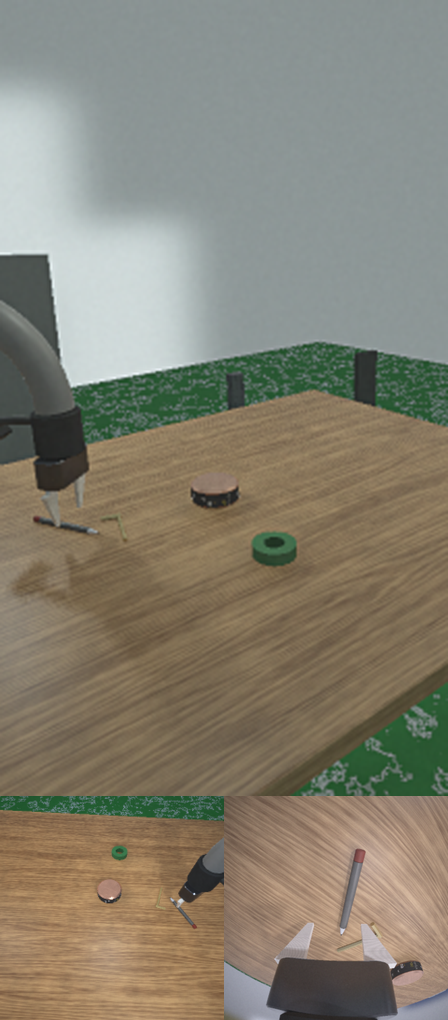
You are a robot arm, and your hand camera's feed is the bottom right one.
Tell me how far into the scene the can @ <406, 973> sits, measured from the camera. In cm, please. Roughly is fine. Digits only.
24

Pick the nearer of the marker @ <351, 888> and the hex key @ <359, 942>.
marker

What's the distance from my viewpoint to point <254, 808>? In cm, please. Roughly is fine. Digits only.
11

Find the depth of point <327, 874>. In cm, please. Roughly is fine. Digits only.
16

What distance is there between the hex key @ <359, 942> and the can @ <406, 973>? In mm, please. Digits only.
145

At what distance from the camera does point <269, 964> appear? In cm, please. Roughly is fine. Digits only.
33

